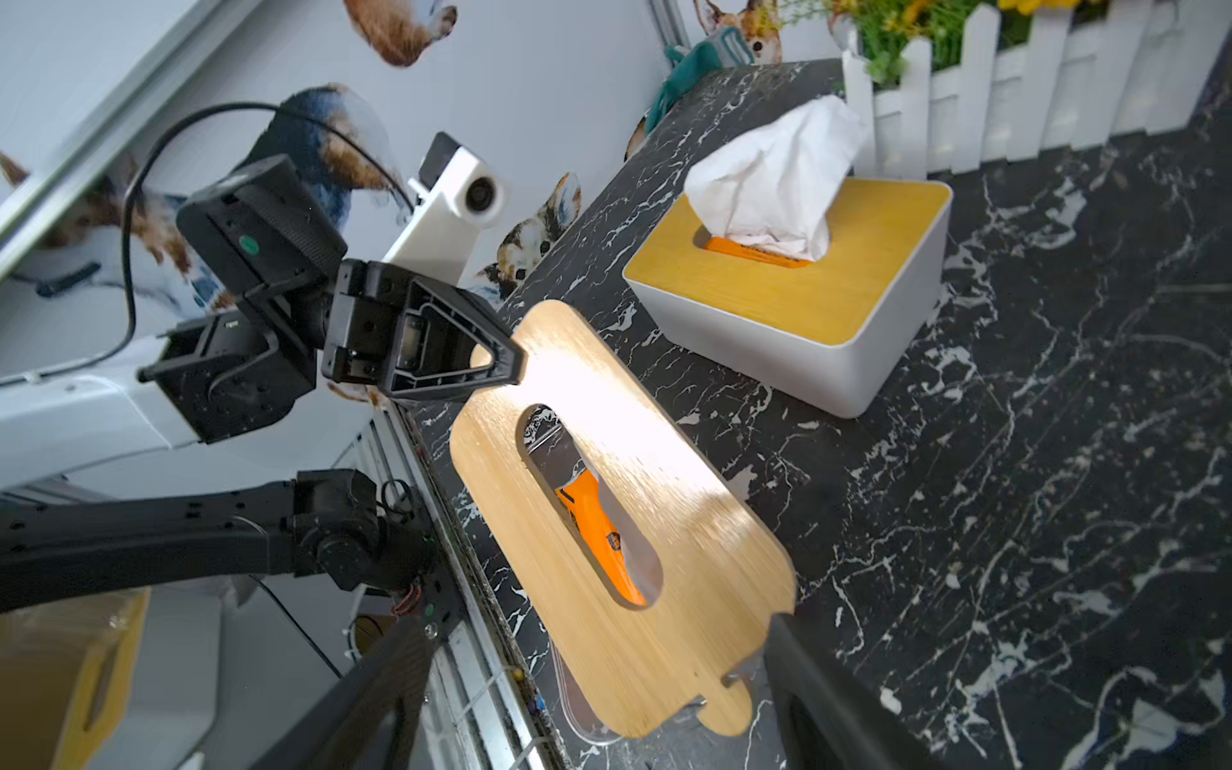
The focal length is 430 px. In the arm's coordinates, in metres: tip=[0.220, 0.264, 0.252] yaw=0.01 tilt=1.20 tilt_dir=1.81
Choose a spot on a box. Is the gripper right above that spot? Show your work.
Box: at (815, 330)
Spot straight below the gripper: (732, 688)
Error right in the image ≈ 0.074 m
Error up in the image ≈ 0.178 m
Image right, in the arm's axes = (cos(yaw), sin(yaw)) = (cos(0.01), sin(0.01)) = (1.000, 0.010)
Image up, in the arm's axes = (-sin(yaw), cos(yaw)) = (-0.010, 1.000)
Move = error right * image right + error up * image up = 0.074 * (1.000, 0.010) + 0.178 * (-0.010, 1.000) = (0.072, 0.179) m
Target = tip + move = (0.220, 0.264) + (0.072, 0.179) = (0.292, 0.443) m
Distance to move = sqrt(0.072^2 + 0.179^2) = 0.193 m
Lined up (within 0.02 m)? 0.193 >= 0.02, so no
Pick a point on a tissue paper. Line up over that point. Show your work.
Tissue paper: at (763, 188)
Spot straight below the gripper: (732, 688)
Error right in the image ≈ 0.073 m
Error up in the image ≈ 0.279 m
Image right, in the arm's axes = (cos(yaw), sin(yaw)) = (cos(0.01), sin(0.01)) = (1.000, 0.010)
Image up, in the arm's axes = (-sin(yaw), cos(yaw)) = (-0.010, 1.000)
Move = error right * image right + error up * image up = 0.073 * (1.000, 0.010) + 0.279 * (-0.010, 1.000) = (0.070, 0.280) m
Target = tip + move = (0.220, 0.264) + (0.070, 0.280) = (0.290, 0.544) m
Distance to move = sqrt(0.070^2 + 0.280^2) = 0.289 m
Lined up before the move (within 0.02 m)? 0.289 >= 0.02, so no
